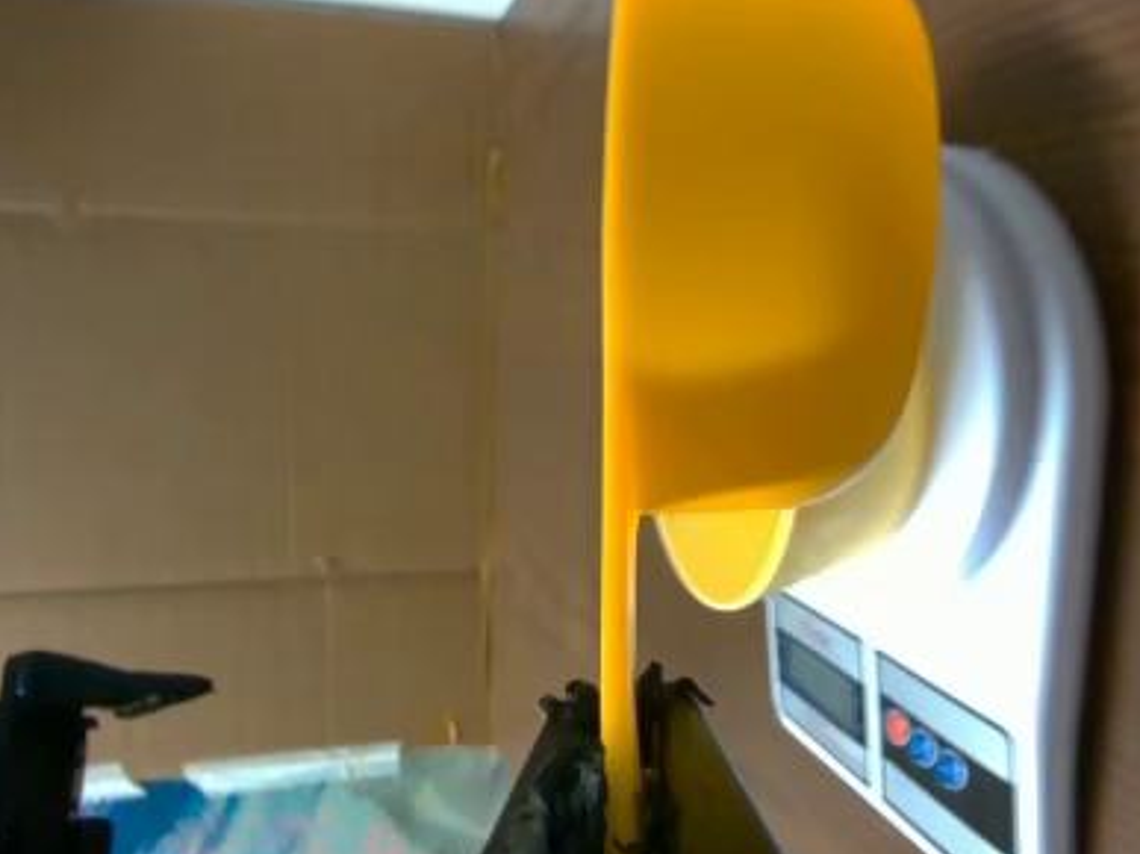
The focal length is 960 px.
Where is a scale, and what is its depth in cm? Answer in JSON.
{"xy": [929, 643], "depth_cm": 28.6}
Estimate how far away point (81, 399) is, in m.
0.960
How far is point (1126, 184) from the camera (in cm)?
24.4
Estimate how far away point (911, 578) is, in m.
0.278
